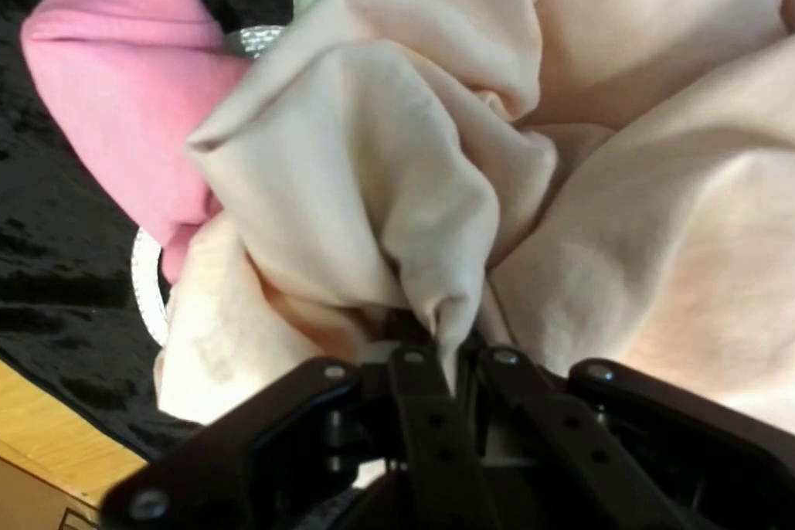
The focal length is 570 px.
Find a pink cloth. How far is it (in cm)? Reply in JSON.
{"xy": [134, 71], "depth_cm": 18.4}
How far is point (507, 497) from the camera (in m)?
0.09
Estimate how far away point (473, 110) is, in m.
0.16
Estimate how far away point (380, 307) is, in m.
0.16
